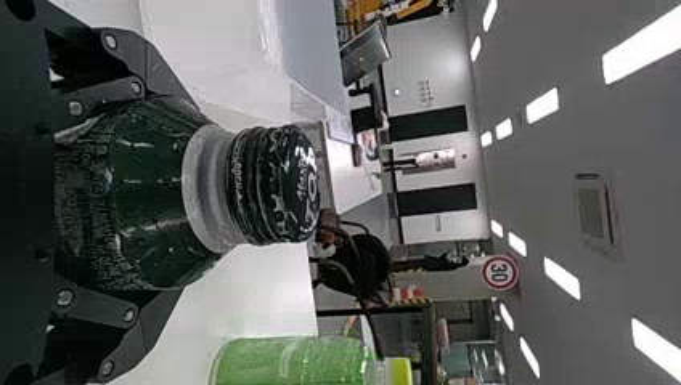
camera-to-spot at pixel (291, 50) distance (centimeters) = 41
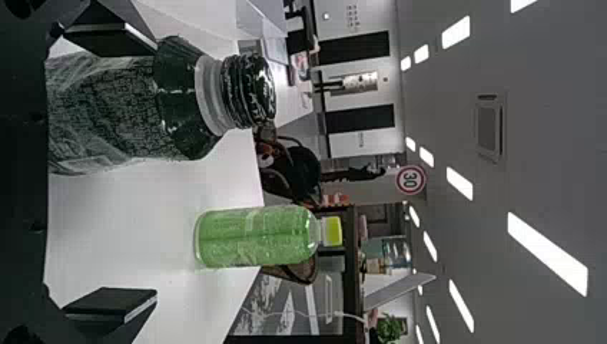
camera-to-spot at pixel (196, 152) distance (centimeters) = 16
